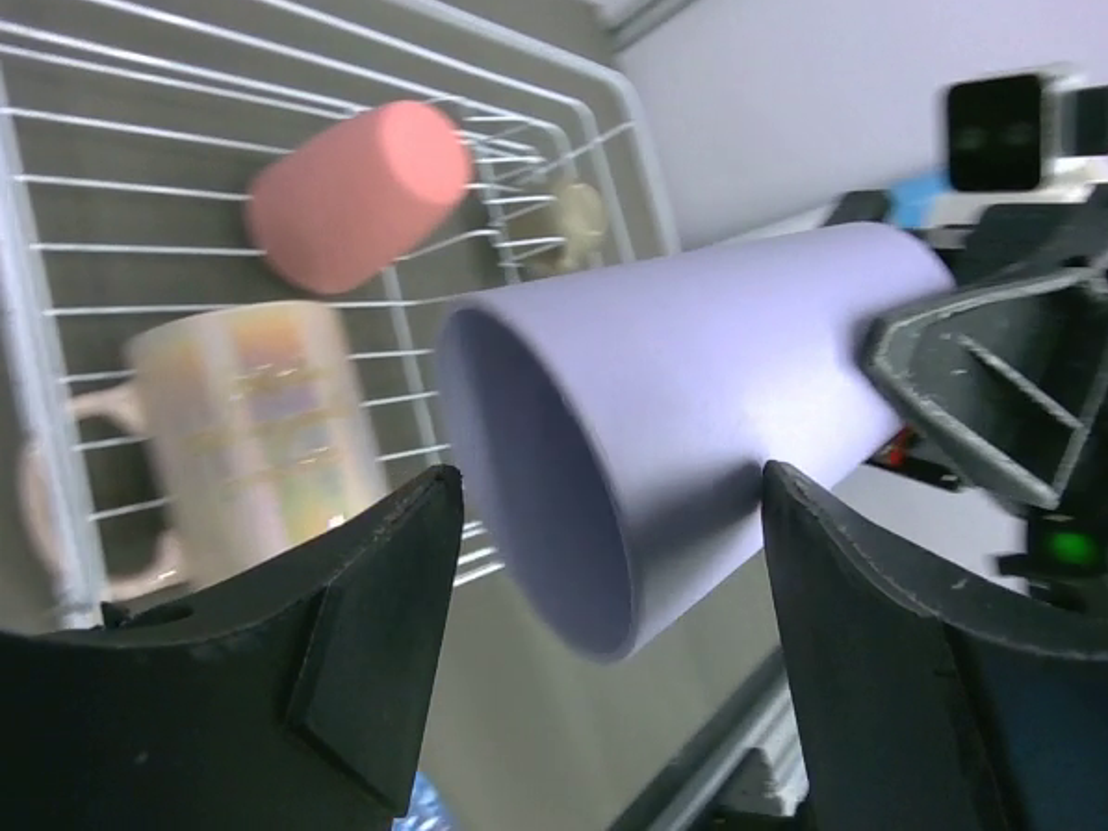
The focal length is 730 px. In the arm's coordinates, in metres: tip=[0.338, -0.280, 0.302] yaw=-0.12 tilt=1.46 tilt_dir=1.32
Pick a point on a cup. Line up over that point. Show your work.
Cup: at (620, 399)
Where the gripper would land: (608, 480)
Error right in the picture ≈ -0.014 m
Error up in the picture ≈ 0.007 m
Picture right, in the arm's axes = (cos(yaw), sin(yaw)) = (cos(-0.12), sin(-0.12)) = (0.993, -0.120)
Picture up, in the arm's axes = (-sin(yaw), cos(yaw)) = (0.120, 0.993)
Move = error right × picture right + error up × picture up = -0.014 × (0.993, -0.120) + 0.007 × (0.120, 0.993) = (-0.013, 0.009) m
Goal = tip + move = (0.338, -0.280) + (-0.013, 0.009) = (0.325, -0.271) m
Length of the move = √((-0.013)² + 0.009²) = 0.016 m
Lined up before the move (within 0.02 m)? 0.016 < 0.02, so yes
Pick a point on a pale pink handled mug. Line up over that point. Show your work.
Pale pink handled mug: at (344, 204)
Where the gripper would land: (608, 480)
Error right in the picture ≈ 0.006 m (as if seen from straight overhead; perspective puts the point's pixel left of the landing spot)
Error up in the picture ≈ 0.191 m
Picture right, in the arm's axes = (cos(yaw), sin(yaw)) = (cos(-0.12), sin(-0.12)) = (0.993, -0.120)
Picture up, in the arm's axes = (-sin(yaw), cos(yaw)) = (0.120, 0.993)
Move = error right × picture right + error up × picture up = 0.006 × (0.993, -0.120) + 0.191 × (0.120, 0.993) = (0.029, 0.189) m
Goal = tip + move = (0.338, -0.280) + (0.029, 0.189) = (0.367, -0.091) m
Length of the move = √(0.029² + 0.189²) = 0.191 m
Lined up before the move (within 0.02 m)? 0.191 ≥ 0.02, so no
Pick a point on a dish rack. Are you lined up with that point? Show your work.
Dish rack: at (167, 65)
Where the gripper would land: (608, 480)
Error right in the picture ≈ -0.073 m
Error up in the picture ≈ 0.285 m
Picture right, in the arm's axes = (cos(yaw), sin(yaw)) = (cos(-0.12), sin(-0.12)) = (0.993, -0.120)
Picture up, in the arm's axes = (-sin(yaw), cos(yaw)) = (0.120, 0.993)
Move = error right × picture right + error up × picture up = -0.073 × (0.993, -0.120) + 0.285 × (0.120, 0.993) = (-0.038, 0.292) m
Goal = tip + move = (0.338, -0.280) + (-0.038, 0.292) = (0.300, 0.012) m
Length of the move = √((-0.038)² + 0.292²) = 0.294 m
Lined up (within 0.02 m)? 0.294 ≥ 0.02, so no
